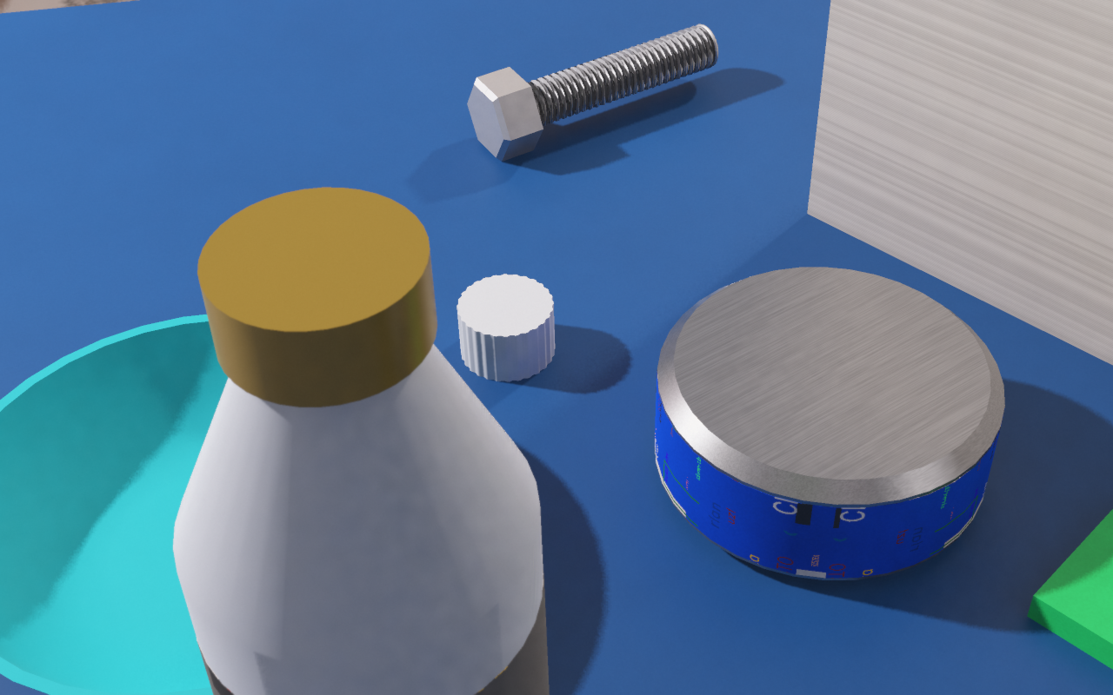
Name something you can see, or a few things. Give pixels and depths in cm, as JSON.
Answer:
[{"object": "can", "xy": [826, 422], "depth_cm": 35.2}, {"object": "bottle", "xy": [351, 473], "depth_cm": 19.8}]

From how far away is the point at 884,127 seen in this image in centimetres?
43.0

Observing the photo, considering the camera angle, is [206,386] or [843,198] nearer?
[206,386]

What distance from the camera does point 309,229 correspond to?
198 millimetres

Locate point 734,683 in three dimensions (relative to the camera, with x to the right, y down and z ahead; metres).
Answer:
(0.041, 0.077, 0.340)

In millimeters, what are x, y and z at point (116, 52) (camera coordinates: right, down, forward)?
(-163, -110, 554)

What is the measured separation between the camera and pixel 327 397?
0.19 m

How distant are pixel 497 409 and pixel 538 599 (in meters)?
0.18

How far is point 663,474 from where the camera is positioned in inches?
14.86

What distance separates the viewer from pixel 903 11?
0.41 metres

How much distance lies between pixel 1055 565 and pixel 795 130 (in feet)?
0.64

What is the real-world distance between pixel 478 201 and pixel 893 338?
15.9cm

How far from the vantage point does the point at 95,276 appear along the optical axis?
0.46 meters

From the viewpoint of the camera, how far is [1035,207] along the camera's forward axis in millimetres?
407

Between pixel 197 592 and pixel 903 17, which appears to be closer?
pixel 197 592

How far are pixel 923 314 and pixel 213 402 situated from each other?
0.614ft

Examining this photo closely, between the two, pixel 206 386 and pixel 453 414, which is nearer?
pixel 453 414

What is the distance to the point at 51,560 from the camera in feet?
1.19
